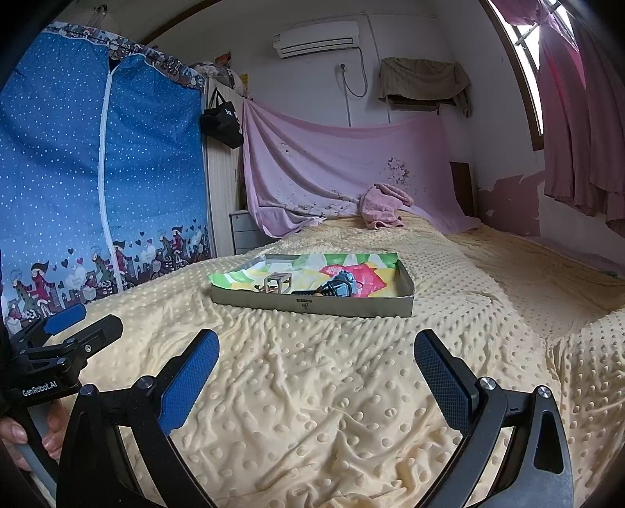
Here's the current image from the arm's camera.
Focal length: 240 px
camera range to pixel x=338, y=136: 5.8 ft
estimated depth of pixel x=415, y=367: 0.7 ft
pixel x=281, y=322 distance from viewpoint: 1.1 ft
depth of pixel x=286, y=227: 5.1 ft
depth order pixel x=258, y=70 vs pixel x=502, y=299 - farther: Pixel x=258, y=70
